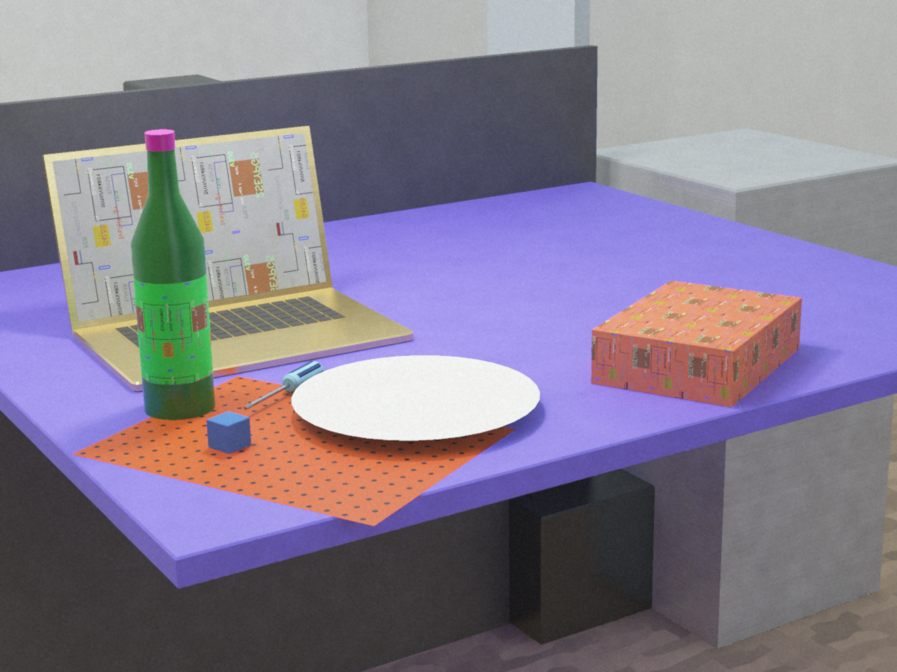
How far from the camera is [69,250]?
189.4 centimetres

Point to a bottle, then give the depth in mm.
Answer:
(171, 294), 1581 mm

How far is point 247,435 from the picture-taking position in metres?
1.543

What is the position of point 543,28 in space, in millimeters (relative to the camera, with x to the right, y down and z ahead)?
(204, -663, 3298)

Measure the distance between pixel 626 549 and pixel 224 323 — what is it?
1.216 m

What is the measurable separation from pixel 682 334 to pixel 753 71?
274.5 centimetres

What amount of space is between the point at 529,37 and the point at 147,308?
1.927 m

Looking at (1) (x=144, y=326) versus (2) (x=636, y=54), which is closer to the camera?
(1) (x=144, y=326)

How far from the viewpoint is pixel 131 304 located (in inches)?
76.08

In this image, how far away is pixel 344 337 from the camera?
1.851 m

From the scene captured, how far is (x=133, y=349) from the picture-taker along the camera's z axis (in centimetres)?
182.1

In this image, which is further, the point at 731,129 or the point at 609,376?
the point at 731,129

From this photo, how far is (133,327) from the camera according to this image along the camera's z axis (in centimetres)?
190.1

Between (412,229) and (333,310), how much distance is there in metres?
0.491

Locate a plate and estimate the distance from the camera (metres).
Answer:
(415, 397), 1.665 metres

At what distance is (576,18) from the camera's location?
3.199 metres

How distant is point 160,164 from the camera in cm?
156.3

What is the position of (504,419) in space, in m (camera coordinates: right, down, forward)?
(0.057, 0.085, 1.567)
